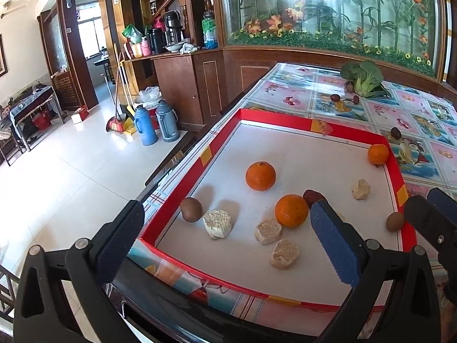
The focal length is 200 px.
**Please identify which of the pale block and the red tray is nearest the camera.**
The pale block.

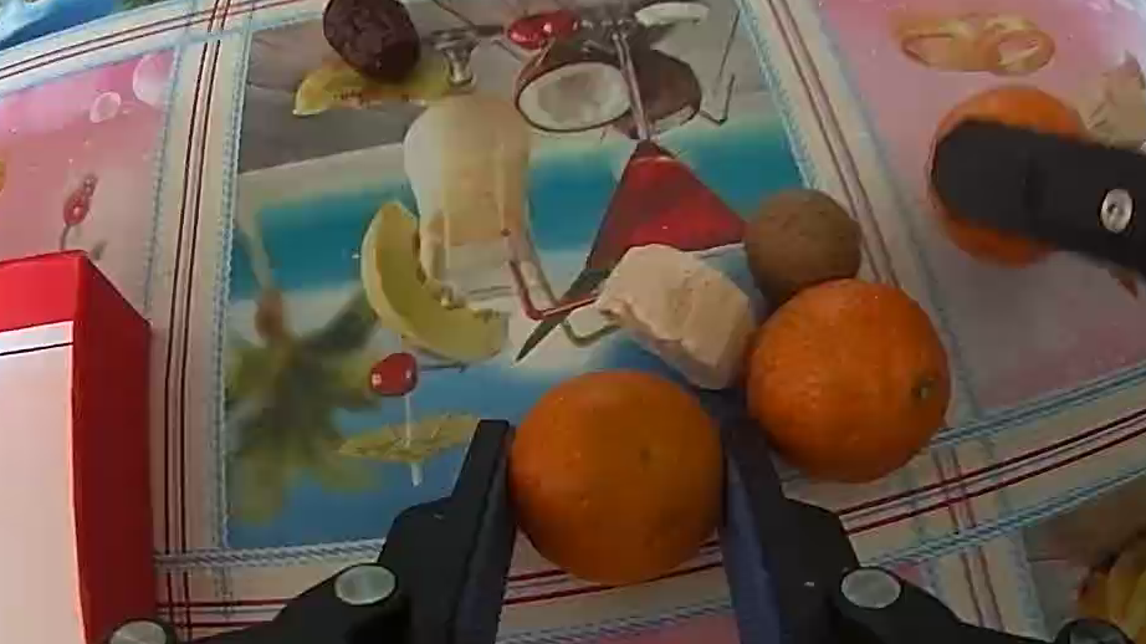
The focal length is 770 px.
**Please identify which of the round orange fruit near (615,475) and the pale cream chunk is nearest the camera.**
The round orange fruit.

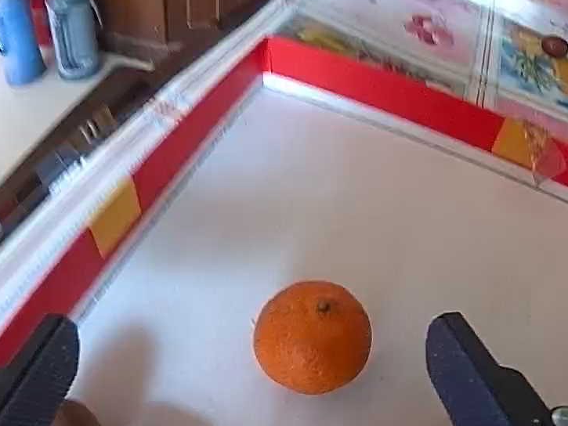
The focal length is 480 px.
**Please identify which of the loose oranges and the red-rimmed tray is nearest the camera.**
The loose oranges.

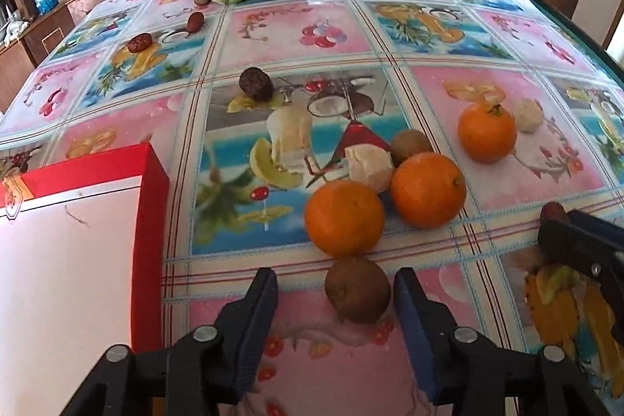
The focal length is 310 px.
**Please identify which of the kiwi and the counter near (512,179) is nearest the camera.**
The kiwi.

